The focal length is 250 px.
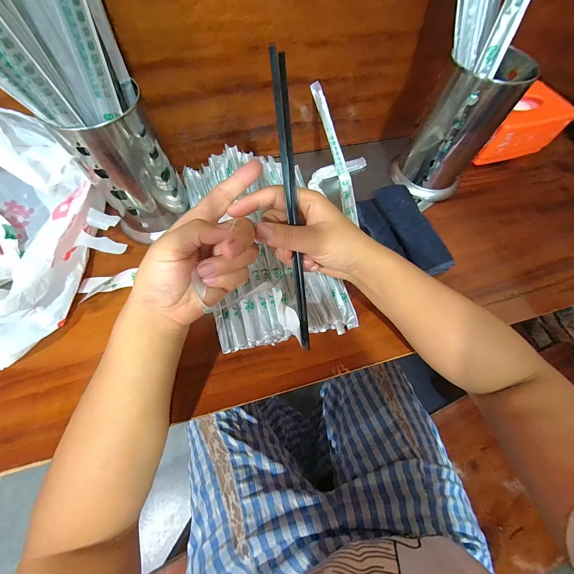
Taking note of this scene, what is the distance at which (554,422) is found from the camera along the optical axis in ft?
0.745

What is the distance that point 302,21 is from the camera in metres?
0.307

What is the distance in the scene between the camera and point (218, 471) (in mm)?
430

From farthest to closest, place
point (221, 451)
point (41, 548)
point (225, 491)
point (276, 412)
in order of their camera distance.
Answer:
1. point (276, 412)
2. point (221, 451)
3. point (225, 491)
4. point (41, 548)

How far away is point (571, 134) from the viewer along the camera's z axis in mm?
538

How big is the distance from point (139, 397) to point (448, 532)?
46.9cm

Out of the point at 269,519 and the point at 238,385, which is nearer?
the point at 238,385

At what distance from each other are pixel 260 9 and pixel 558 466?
1.741 feet

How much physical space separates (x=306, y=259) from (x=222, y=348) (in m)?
0.146

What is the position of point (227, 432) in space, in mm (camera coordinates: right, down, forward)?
(-112, 274, 476)

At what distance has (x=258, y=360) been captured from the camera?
1.011 feet

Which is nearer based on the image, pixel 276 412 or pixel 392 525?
pixel 392 525

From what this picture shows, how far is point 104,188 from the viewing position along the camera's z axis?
300 mm

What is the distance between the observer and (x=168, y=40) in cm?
28.3

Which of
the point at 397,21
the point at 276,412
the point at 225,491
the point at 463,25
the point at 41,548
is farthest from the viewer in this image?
the point at 276,412

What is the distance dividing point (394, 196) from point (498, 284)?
48.3 cm

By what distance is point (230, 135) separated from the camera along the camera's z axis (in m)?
0.413

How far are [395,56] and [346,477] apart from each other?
667 millimetres

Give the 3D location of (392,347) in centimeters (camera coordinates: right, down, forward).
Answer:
(13.5, 7.7, 32.2)

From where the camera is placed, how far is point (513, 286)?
2.025 ft

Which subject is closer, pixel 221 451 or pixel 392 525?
pixel 392 525

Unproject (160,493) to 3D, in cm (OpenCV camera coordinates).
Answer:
(-40.8, 66.8, 81.7)

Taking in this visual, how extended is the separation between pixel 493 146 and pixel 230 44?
0.431 m
